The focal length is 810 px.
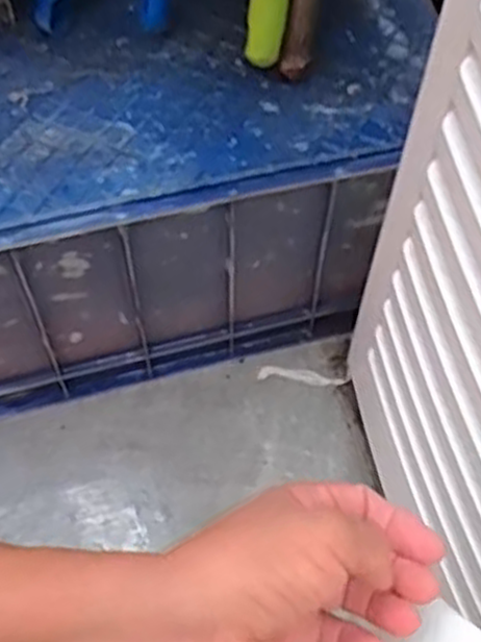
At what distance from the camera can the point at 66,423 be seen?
75.0 cm

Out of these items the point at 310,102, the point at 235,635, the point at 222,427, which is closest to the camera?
the point at 235,635

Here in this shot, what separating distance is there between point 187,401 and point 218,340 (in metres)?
0.064

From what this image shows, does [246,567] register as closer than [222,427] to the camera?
Yes

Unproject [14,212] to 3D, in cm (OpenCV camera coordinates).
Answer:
(-15.6, -7.2, 58.3)

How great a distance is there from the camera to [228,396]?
760 millimetres

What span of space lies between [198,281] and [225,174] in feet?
0.377

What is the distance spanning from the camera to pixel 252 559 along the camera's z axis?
0.876ft

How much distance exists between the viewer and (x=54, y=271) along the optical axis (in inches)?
24.70

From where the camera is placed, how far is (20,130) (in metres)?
0.628

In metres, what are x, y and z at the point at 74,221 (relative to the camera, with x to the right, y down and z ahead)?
(-0.114, -0.066, 0.582)

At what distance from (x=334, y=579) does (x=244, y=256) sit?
427 millimetres

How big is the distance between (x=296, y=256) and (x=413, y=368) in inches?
7.49

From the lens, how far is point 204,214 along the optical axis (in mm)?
616

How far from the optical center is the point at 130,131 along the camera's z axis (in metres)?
0.623

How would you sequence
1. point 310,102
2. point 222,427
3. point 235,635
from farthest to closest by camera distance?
1. point 222,427
2. point 310,102
3. point 235,635

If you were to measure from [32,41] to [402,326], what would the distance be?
1.203ft

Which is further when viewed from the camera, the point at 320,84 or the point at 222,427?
the point at 222,427

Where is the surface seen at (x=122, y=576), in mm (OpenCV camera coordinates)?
(-40, 86, 264)

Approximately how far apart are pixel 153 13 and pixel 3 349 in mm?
293

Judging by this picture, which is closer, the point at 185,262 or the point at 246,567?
the point at 246,567

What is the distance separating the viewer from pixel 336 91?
650mm

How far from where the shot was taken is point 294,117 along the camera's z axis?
0.635m
